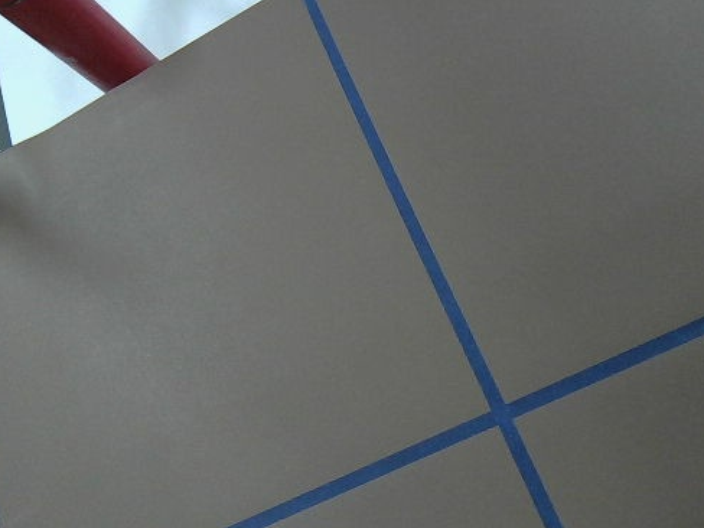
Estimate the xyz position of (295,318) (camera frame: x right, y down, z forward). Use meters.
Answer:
(-0.042, 0.040, 0.499)

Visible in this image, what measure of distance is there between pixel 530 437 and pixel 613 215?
0.156m

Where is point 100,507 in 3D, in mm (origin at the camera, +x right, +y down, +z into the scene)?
(-190, 184, 510)

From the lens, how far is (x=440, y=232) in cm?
47.9

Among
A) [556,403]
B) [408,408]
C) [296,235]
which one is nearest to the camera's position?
[556,403]

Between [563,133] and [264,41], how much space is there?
0.265 meters

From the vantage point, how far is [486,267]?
462 mm

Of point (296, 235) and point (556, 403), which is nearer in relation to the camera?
point (556, 403)

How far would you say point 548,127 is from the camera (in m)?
0.473

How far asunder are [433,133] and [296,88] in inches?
4.97

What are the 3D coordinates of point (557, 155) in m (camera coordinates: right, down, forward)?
(0.143, -0.076, 0.467)

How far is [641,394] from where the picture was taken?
0.412 metres

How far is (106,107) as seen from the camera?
2.003 ft

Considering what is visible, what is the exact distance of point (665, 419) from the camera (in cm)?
40.4

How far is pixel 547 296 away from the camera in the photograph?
444 mm

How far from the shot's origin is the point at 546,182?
0.464 m

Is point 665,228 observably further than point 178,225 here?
No

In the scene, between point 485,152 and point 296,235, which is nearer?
point 485,152

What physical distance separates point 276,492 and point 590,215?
0.287 m

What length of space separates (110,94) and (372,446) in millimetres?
396

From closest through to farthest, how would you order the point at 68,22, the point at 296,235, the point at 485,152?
1. the point at 485,152
2. the point at 296,235
3. the point at 68,22

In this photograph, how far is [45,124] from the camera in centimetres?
76.7

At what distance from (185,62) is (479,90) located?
0.266m
